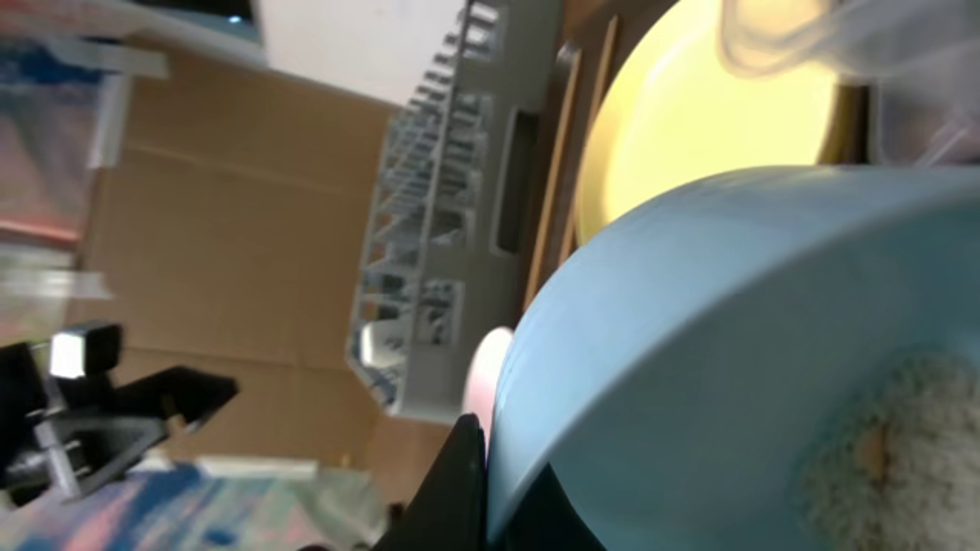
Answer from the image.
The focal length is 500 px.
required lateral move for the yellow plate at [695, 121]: right
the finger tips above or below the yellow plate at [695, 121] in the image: below
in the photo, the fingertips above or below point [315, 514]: above
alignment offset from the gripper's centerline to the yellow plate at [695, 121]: right by 12.0 cm / up by 3.2 cm
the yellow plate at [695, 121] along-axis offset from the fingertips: 22.6 cm
